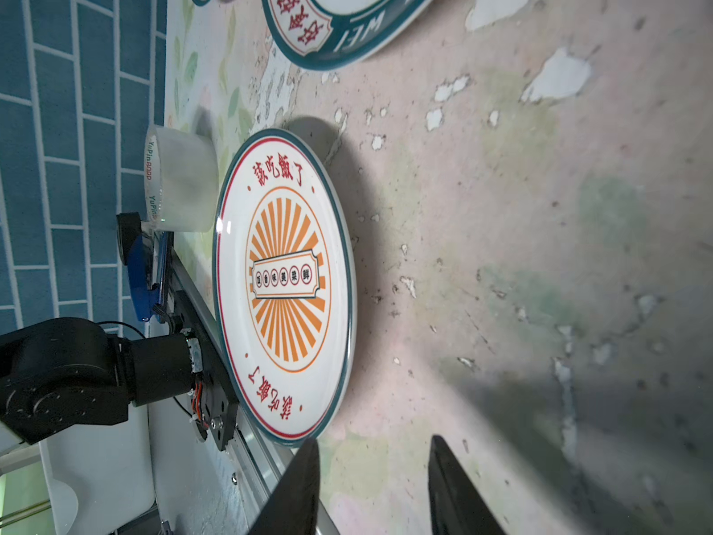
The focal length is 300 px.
The estimated depth of the spot at (553, 512) from the camera is three inches.
Comparing how far the spot at (642, 53) and the spot at (486, 138) are from the camera, the nearer is the spot at (642, 53).
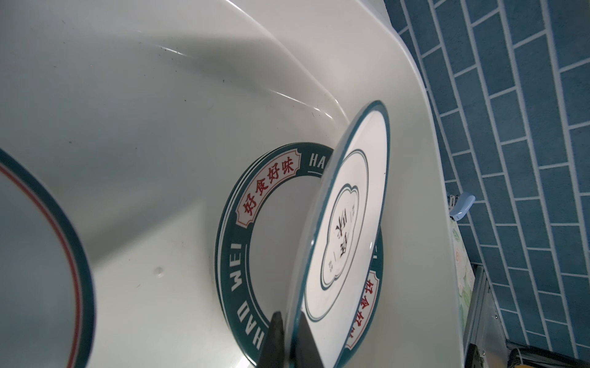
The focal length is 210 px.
The estimated depth of the spot at (256, 193) from the camera is six inches.
Comparing how far the spot at (454, 105) and the spot at (149, 250) are from the camera, the nearer is the spot at (149, 250).
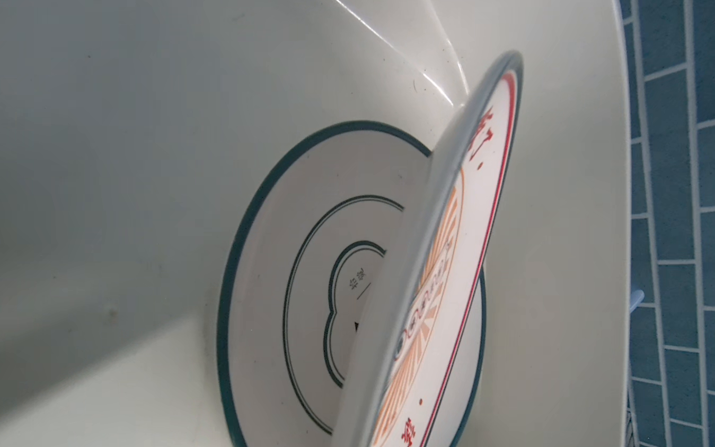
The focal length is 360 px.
The estimated depth of the spot at (71, 169) from the camera is four inches.
Comparing how far the spot at (691, 367) and the spot at (23, 202) are from the camera, the nearer is the spot at (23, 202).
